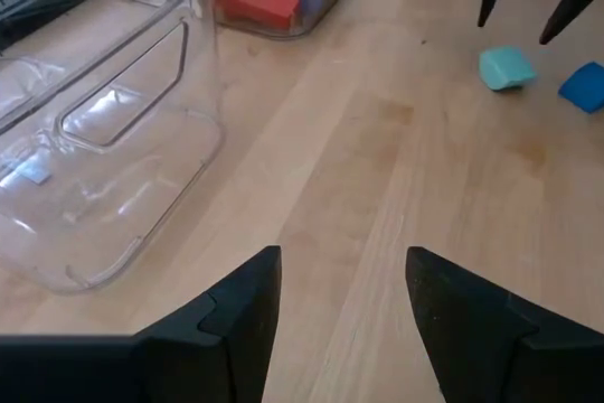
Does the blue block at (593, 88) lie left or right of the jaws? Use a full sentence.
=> The lateral correction needed for the blue block at (593, 88) is to the right.
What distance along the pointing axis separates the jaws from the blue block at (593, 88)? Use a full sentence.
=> Only counting the approach direction, the blue block at (593, 88) is forward of the fingertip plane by 18.2 centimeters.
